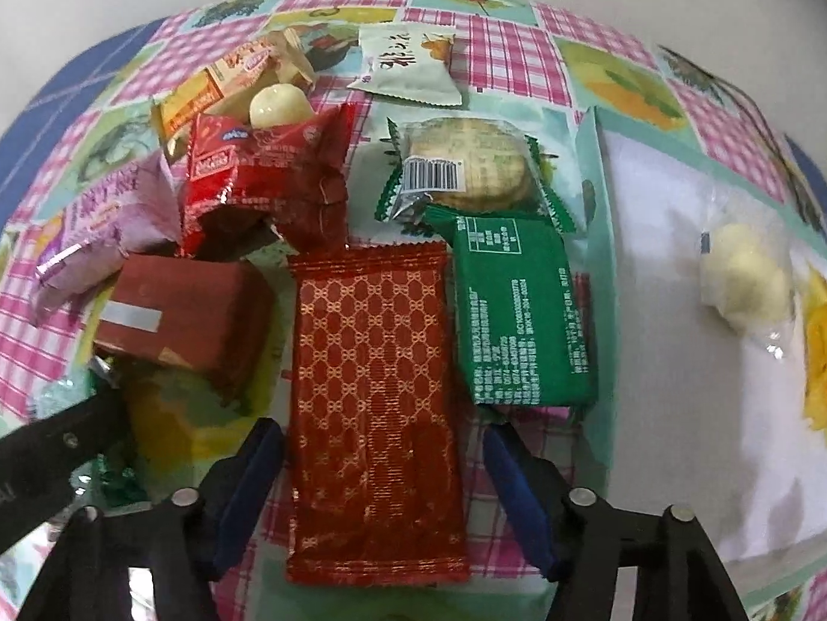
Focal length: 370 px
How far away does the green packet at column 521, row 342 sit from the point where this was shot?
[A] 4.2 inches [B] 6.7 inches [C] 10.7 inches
A
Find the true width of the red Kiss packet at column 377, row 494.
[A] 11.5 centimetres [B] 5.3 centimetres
B
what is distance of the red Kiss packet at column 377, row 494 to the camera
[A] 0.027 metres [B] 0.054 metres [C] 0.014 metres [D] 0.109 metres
D
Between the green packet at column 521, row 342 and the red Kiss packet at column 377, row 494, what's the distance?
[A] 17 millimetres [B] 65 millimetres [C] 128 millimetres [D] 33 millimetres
B
